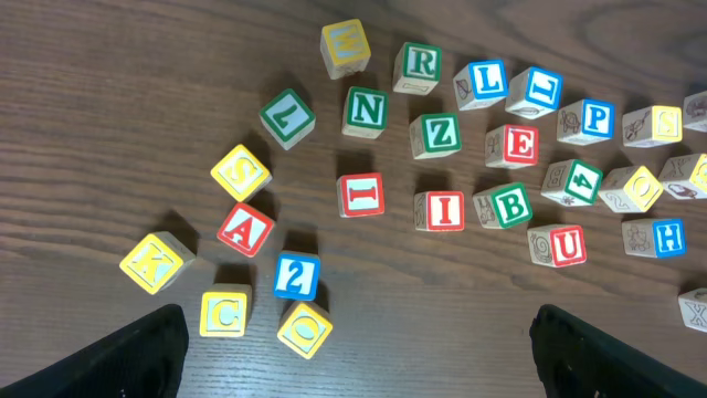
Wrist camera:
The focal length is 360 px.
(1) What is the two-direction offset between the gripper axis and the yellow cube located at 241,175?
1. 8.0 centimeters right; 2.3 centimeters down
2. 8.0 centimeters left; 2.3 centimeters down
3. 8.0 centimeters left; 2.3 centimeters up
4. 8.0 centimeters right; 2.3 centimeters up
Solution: 2. 8.0 centimeters left; 2.3 centimeters down
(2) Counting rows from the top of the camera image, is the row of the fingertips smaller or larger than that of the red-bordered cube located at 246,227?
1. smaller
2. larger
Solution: 2. larger
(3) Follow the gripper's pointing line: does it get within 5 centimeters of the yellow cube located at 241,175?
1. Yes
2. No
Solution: 2. No
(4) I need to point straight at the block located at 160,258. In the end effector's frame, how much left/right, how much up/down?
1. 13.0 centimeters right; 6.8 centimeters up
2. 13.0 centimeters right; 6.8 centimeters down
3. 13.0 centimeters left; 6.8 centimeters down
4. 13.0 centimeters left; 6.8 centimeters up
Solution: 3. 13.0 centimeters left; 6.8 centimeters down
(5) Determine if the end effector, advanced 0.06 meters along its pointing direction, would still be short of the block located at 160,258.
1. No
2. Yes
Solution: 2. Yes
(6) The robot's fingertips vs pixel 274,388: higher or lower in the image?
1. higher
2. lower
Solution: 1. higher
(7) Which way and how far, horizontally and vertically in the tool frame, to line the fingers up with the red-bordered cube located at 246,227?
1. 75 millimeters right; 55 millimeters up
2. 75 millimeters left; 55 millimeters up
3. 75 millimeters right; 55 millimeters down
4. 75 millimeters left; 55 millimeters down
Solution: 4. 75 millimeters left; 55 millimeters down
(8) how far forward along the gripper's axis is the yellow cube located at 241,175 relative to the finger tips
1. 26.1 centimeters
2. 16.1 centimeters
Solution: 2. 16.1 centimeters
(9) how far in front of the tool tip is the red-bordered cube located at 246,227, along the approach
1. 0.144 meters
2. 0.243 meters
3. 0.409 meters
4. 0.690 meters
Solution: 1. 0.144 meters
